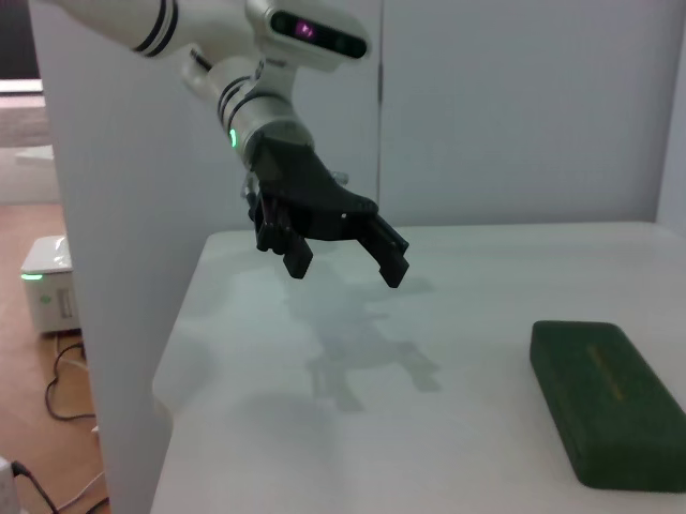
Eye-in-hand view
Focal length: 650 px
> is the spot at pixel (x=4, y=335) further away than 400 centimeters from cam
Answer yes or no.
No
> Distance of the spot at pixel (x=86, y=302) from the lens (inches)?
About 35.3 inches
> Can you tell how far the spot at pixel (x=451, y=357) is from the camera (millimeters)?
About 539 millimeters
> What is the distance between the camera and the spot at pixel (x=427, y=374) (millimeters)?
About 511 millimeters
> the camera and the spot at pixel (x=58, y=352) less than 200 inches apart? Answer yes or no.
Yes
